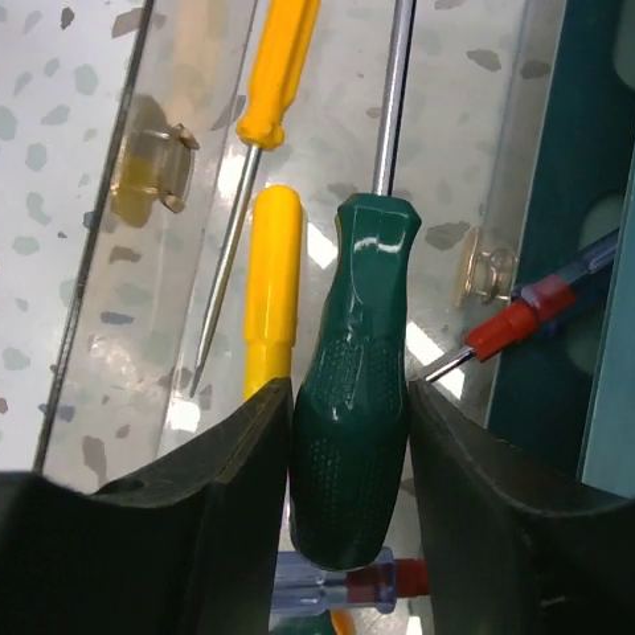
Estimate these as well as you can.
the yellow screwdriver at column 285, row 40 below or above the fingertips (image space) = above
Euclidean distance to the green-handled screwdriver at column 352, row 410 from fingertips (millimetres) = 23
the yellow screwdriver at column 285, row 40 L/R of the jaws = left
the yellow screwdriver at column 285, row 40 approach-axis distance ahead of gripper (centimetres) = 11
